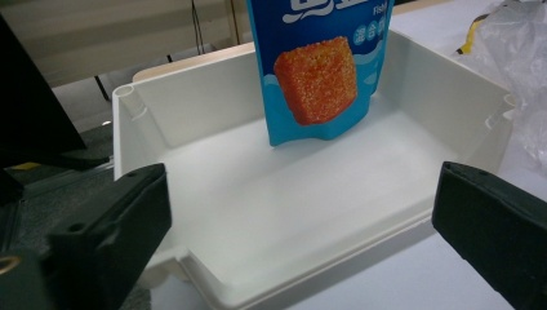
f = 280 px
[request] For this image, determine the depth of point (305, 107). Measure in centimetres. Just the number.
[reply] 27.0
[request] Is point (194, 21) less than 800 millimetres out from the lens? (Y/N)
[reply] N
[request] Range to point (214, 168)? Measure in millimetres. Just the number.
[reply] 289
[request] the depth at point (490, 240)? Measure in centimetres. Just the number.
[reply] 7.2
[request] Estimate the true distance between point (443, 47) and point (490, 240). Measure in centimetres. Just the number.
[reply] 45.4
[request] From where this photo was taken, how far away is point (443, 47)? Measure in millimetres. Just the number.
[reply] 430
